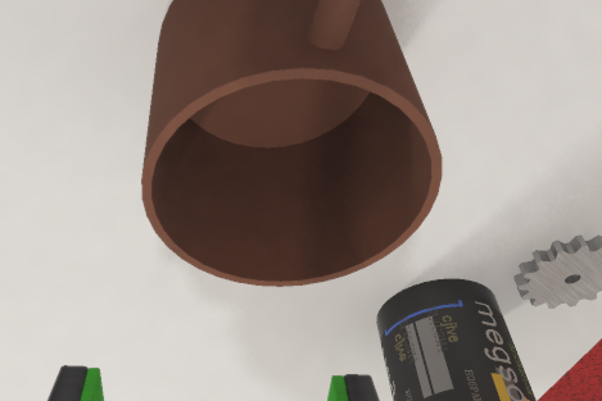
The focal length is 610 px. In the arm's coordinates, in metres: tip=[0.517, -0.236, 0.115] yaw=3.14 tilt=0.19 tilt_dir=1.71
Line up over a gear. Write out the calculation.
Gear: at (570, 272)
Going straight down, the gripper lands at: (214, 38)
Offset right in the image ≈ 0.188 m
Offset up in the image ≈ -0.132 m
Image right, in the arm's axes = (cos(yaw), sin(yaw)) = (cos(3.14), sin(3.14)) = (-1.000, 0.002)
Image up, in the arm's axes = (-sin(yaw), cos(yaw)) = (-0.002, -1.000)
Move = offset right × image right + offset up × image up = 0.188 × (-1.000, 0.002) + (-0.132) × (-0.002, -1.000) = (-0.188, 0.132) m
New position = tip + move = (0.517, -0.236) + (-0.188, 0.132) = (0.329, -0.104) m
Length of the move = √((-0.188)² + 0.132²) = 0.230 m
Lined up before moving (within 0.02 m)? 0.230 ≥ 0.02, so no
